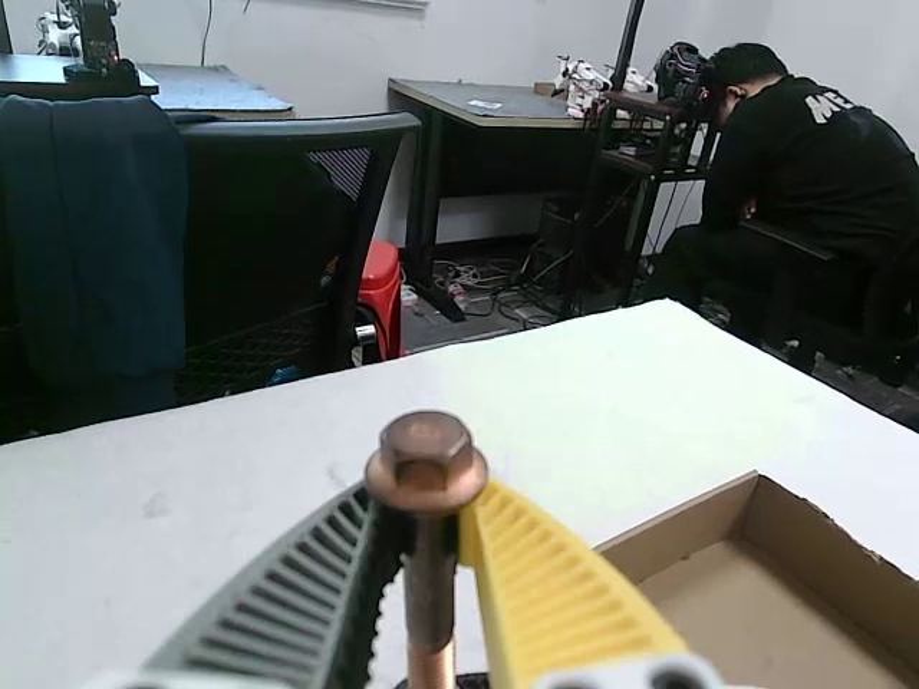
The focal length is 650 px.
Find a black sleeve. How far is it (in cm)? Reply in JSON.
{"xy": [738, 161], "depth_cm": 161.5}
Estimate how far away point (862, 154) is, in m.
1.444
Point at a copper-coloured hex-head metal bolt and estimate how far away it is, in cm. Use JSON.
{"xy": [425, 472], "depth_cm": 11.1}
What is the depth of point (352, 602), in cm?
8.9
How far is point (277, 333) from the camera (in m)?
0.795
